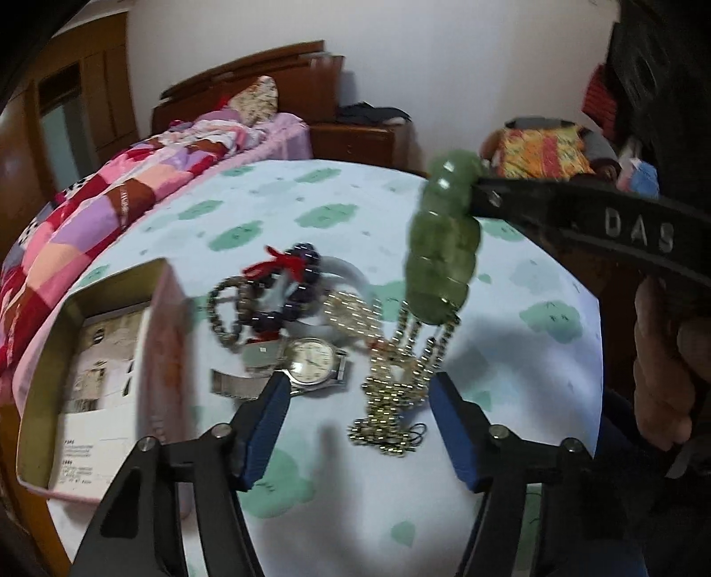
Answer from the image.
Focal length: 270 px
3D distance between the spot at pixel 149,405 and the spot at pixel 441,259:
157 mm
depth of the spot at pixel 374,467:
122 mm
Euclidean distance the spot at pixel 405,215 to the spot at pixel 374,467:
249 mm
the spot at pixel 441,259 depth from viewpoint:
94 mm
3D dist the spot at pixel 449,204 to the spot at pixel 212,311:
190 mm
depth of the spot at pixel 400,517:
102 mm
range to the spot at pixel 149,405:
106 mm
